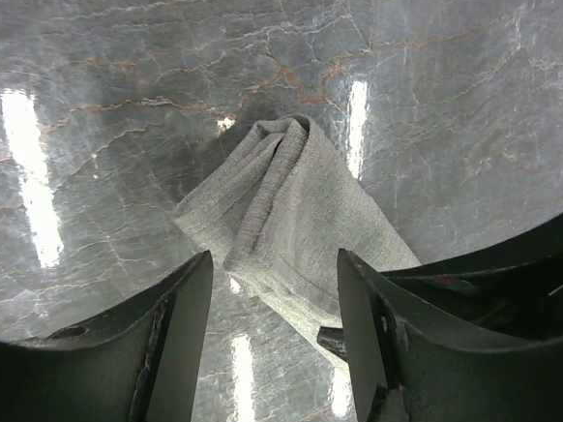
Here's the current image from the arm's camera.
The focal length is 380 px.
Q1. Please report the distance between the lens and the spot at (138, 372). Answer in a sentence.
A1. The camera is 7.2 centimetres from the spot at (138, 372).

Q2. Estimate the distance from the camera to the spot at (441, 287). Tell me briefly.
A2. 17.3 centimetres from the camera.

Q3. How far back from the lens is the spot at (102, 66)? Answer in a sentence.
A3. The depth is 16.2 centimetres.

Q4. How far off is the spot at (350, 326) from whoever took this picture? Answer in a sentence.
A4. I'd estimate 12.6 centimetres.

